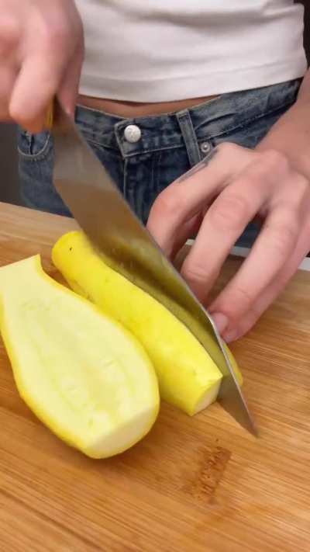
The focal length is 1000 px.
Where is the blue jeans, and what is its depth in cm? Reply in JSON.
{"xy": [155, 147], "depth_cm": 88.7}
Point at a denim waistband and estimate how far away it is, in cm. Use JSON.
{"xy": [187, 119], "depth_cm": 87.9}
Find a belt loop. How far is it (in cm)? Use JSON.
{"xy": [189, 137], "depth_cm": 88.5}
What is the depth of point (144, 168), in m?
0.90
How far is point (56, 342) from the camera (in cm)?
71.8
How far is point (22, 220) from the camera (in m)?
0.89
